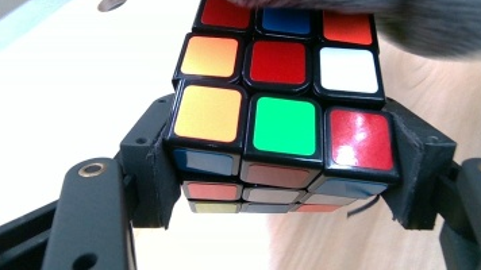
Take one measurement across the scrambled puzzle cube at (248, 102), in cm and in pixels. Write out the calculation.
Actual size ≈ 5.7 cm
Opposite edges: (174, 102), (383, 102)
Apparent size = 383 - 174 = 209 px
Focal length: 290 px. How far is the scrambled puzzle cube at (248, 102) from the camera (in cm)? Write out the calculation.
Depth = focal length × actual size / apparent size = 290 × 5.7 / 209 = 7.9 cm
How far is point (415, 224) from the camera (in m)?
0.07
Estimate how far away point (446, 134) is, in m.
0.19
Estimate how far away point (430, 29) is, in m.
0.10
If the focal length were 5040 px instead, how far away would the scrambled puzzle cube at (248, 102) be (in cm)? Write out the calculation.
Depth = focal length × actual size / apparent size = 5040 × 5.7 / 209 = 137.5 cm
